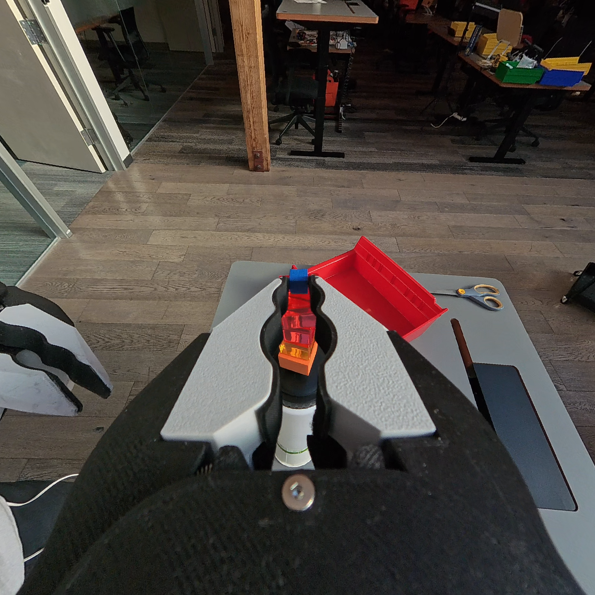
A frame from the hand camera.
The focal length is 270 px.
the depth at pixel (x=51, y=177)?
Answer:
249.1 cm
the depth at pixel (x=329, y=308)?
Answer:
10.7 cm
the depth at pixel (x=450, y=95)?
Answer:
393.4 cm
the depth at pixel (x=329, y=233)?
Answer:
205.3 cm
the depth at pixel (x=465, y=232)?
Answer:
209.3 cm
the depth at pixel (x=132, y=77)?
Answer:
372.7 cm
